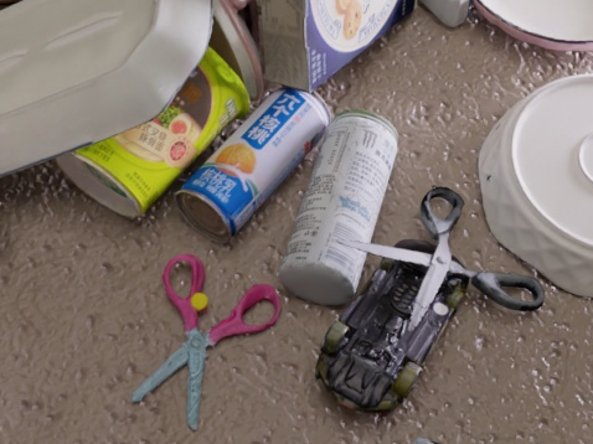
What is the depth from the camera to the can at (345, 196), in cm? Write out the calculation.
Opposite edges: (372, 113), (309, 302)
Physical size across the line of sight: about 15.0 cm
Size in pixels = sqrt((372 - 309)^2 + (302 - 113)^2) = 199 px
Focal length: about 1140 px
Depth = focal length * physical size / size in pixels = 1140 * 15.0 / 199 = 85.9 cm
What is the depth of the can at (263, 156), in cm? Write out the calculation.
Opposite edges: (318, 96), (193, 225)
Physical size across the line of sight: about 13.8 cm
Size in pixels = sqrt((318 - 193)^2 + (225 - 96)^2) = 180 px
Depth = focal length * physical size / size in pixels = 1140 * 13.8 / 180 = 87.4 cm
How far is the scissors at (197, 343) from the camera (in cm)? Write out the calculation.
Opposite edges: (249, 287), (193, 431)
Physical size across the line of sight: about 11.0 cm
Size in pixels = sqrt((249 - 193)^2 + (431 - 287)^2) = 155 px
Depth = focal length * physical size / size in pixels = 1140 * 11.0 / 155 = 80.9 cm
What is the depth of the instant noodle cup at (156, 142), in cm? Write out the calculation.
Opposite edges: (86, 194), (242, 81)
Physical size across the line of sight: about 14.6 cm
Size in pixels = sqrt((242 - 86)^2 + (194 - 81)^2) = 193 px
Depth = focal length * physical size / size in pixels = 1140 * 14.6 / 193 = 86.2 cm
